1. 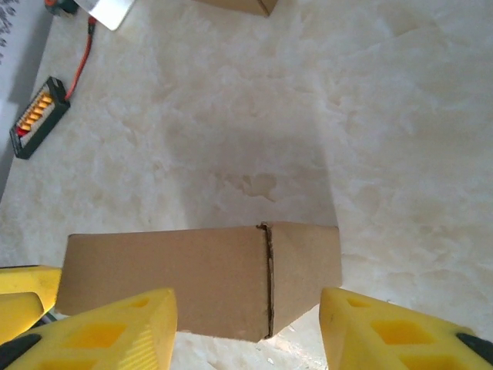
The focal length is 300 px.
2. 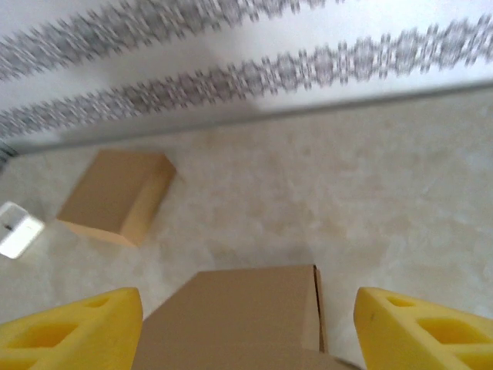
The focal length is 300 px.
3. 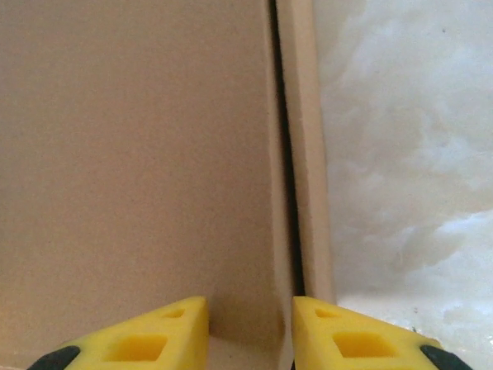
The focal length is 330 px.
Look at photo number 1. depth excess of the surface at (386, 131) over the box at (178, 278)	11 cm
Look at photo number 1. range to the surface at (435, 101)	25 cm
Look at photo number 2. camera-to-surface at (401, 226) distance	38 cm
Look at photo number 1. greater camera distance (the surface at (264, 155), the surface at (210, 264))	the surface at (264, 155)
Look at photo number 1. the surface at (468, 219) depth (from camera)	23 cm
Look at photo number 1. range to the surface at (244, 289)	14 cm
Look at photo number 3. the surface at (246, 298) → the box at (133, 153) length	6 cm
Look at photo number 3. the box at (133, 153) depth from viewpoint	11 cm
